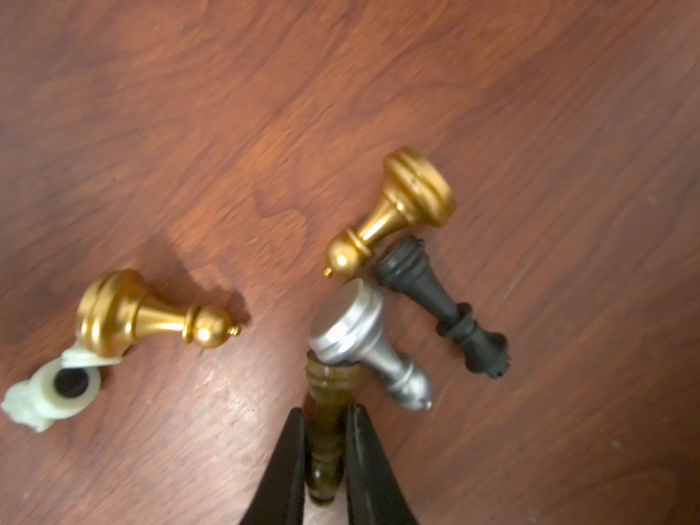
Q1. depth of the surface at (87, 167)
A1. 9.8 centimeters.

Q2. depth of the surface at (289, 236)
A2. 9.9 centimeters.

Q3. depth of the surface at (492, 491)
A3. 9.9 centimeters.

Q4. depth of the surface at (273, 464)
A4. 7.0 centimeters.

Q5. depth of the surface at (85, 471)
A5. 9.6 centimeters.

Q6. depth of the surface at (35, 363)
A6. 9.6 centimeters.

